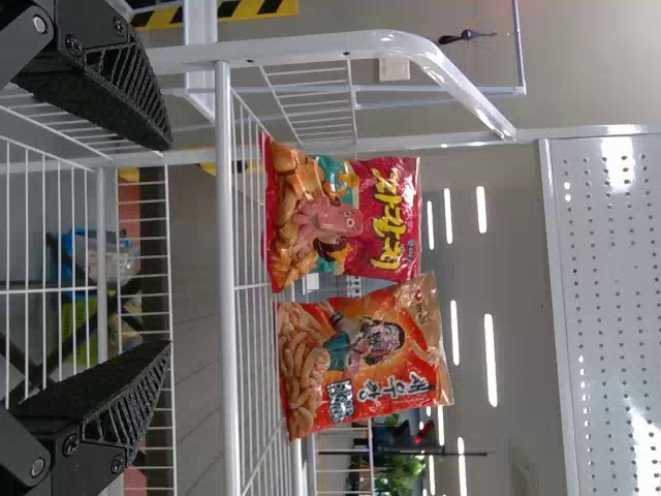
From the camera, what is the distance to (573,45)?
150.0 centimetres

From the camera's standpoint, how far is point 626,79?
1.47 meters

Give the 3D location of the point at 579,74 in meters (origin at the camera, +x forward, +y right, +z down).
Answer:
(1.489, 0.927, -0.627)

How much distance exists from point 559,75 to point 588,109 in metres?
0.16

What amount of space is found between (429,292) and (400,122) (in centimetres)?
115.1

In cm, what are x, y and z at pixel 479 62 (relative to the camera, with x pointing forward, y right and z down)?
(153.3, 57.1, -69.1)

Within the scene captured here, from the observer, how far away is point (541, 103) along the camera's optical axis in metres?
1.50

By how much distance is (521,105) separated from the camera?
4.930 feet

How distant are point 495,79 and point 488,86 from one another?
0.04 meters

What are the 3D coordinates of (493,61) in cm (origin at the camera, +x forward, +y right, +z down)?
(152.8, 62.0, -69.3)

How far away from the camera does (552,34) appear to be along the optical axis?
151.3 cm

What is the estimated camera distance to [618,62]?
147.6 centimetres

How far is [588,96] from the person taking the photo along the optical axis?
1.48 metres

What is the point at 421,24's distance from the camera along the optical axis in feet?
5.15

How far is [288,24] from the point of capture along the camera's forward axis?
1629mm
